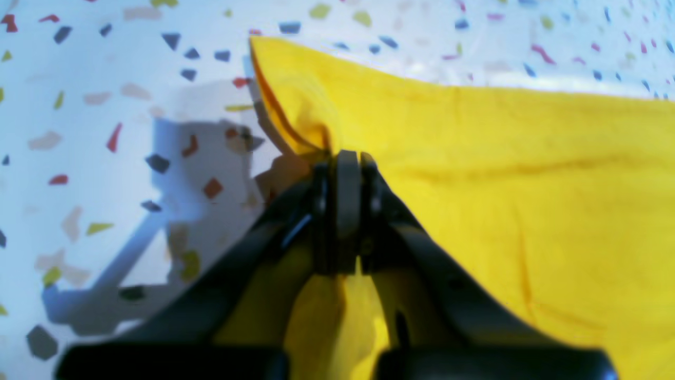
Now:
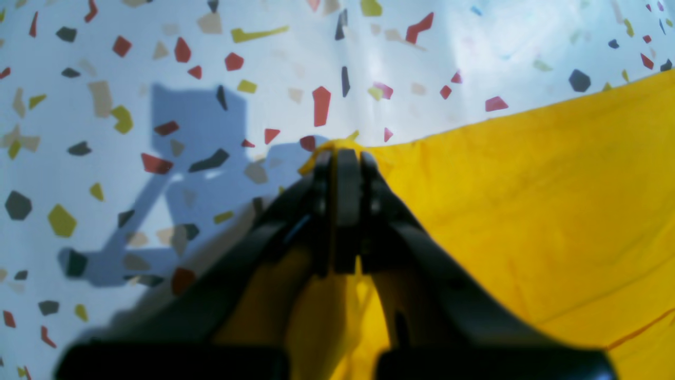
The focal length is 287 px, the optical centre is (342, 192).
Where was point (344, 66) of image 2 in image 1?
hidden
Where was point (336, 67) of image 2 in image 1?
hidden
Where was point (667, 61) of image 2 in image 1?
out of view
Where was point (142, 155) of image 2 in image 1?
hidden
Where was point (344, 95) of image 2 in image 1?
hidden
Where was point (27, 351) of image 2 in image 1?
out of view
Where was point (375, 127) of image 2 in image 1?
hidden
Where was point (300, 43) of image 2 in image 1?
hidden
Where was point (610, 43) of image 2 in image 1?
out of view
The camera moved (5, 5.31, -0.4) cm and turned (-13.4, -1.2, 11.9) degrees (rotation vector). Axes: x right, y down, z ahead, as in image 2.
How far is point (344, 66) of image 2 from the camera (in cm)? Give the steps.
Match in image 1: hidden, so can't triangulate
Estimated depth ~ 15.1 cm
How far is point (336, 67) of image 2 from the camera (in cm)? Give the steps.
Match in image 1: hidden, so can't triangulate
Estimated depth ~ 15.0 cm
